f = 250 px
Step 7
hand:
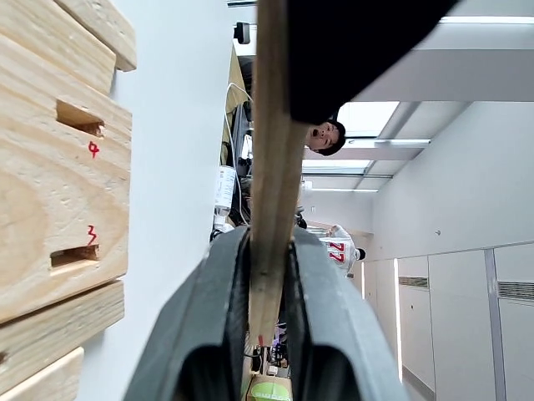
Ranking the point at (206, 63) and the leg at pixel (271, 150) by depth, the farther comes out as the point at (206, 63).
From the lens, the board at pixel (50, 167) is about 146 mm away.
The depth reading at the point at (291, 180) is 66 mm.
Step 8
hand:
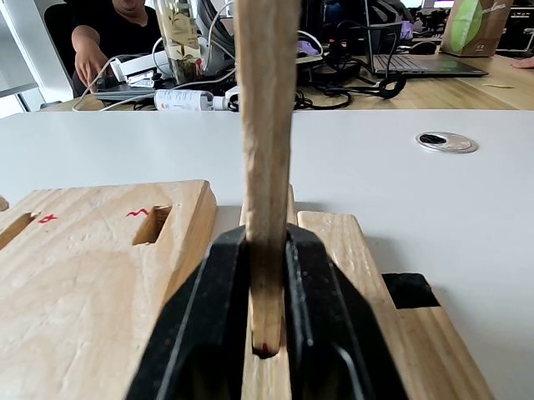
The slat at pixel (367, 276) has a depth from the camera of 120 mm.
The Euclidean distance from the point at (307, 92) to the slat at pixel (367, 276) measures 525 mm.
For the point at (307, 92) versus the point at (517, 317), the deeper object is the point at (307, 92).
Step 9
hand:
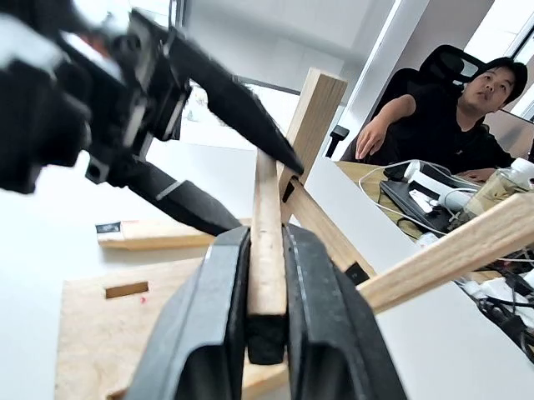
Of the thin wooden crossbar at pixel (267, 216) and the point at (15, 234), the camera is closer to the thin wooden crossbar at pixel (267, 216).
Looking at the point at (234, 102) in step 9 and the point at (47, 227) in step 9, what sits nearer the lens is the point at (234, 102) in step 9.
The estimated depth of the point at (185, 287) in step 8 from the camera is 66 mm.
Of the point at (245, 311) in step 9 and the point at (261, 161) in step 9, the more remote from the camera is the point at (261, 161) in step 9.
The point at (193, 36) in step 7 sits 385 mm from the camera.
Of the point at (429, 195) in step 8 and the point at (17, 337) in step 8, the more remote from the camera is the point at (429, 195) in step 8.
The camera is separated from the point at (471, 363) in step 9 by 332 mm.
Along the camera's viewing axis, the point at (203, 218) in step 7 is 452 mm out.
